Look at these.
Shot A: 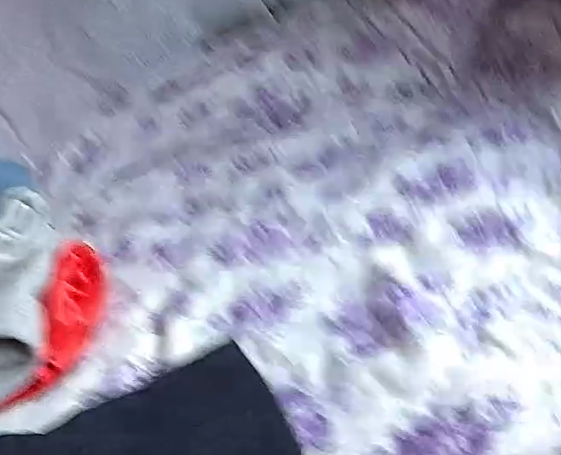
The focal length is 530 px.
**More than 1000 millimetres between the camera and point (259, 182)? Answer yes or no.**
No.

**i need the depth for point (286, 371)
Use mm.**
260 millimetres.

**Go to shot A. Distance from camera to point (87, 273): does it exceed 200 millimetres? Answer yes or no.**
Yes.

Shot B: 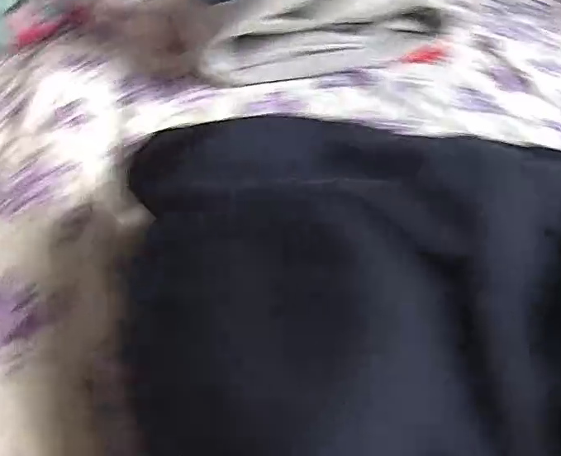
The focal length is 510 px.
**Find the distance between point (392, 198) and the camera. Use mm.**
170 millimetres.

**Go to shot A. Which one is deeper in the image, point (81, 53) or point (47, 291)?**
Point (81, 53).

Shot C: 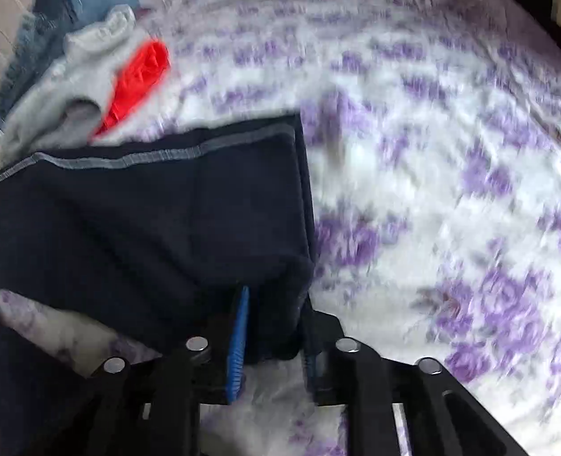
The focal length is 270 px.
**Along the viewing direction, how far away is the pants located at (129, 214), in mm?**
141 millimetres.

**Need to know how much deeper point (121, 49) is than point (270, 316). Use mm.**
113 millimetres.

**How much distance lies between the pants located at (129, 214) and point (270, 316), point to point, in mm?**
99 millimetres.

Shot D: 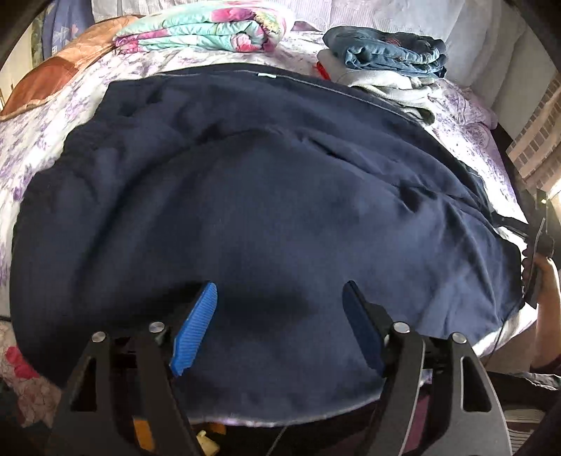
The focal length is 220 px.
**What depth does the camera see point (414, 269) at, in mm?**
152 millimetres.

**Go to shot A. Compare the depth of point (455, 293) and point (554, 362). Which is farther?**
Point (455, 293).

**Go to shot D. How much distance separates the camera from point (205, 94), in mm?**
184 millimetres.

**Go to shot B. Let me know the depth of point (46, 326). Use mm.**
194 millimetres.

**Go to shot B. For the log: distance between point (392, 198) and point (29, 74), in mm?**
365 millimetres.

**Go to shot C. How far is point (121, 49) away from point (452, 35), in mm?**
422 millimetres.

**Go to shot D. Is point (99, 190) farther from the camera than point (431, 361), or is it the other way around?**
Point (99, 190).

